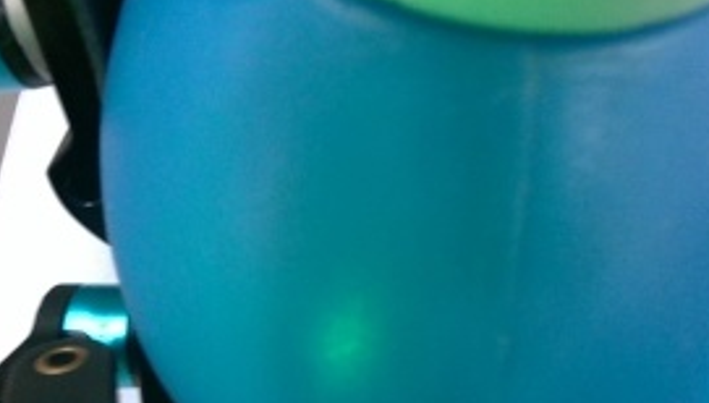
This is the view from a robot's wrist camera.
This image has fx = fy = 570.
Q1. Which of these two is further from the camera: the spot at pixel (x=51, y=17), the spot at pixel (x=37, y=145)? Tell me briefly.
A1. The spot at pixel (x=37, y=145) is further away.

Q2. Estimate the true distance between the spot at pixel (x=51, y=147) and the spot at pixel (x=37, y=145). [millimeters] Tell me briefly.
A2. Somewhere around 7 millimeters.

Q3. how far away is the spot at pixel (x=17, y=260) from the camera in this shot
[millimeters] Tell me briefly.
A3. Close to 236 millimeters.

